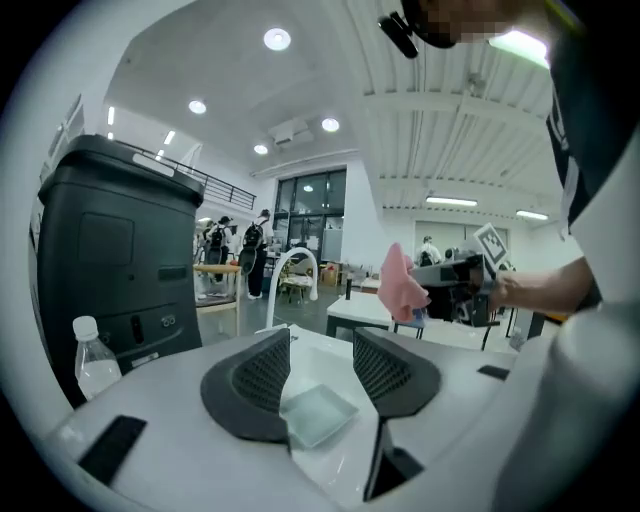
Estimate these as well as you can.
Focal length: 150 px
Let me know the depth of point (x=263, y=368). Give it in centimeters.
Around 7.6 cm.

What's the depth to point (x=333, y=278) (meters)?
About 4.944 m from the camera.

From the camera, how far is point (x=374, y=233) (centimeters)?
Around 504.9 cm.

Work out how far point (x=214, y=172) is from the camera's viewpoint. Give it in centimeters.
I'd estimate 497.1 cm.

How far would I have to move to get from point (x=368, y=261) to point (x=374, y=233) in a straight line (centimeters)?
~99.9 cm

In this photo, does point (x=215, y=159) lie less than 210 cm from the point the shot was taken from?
no

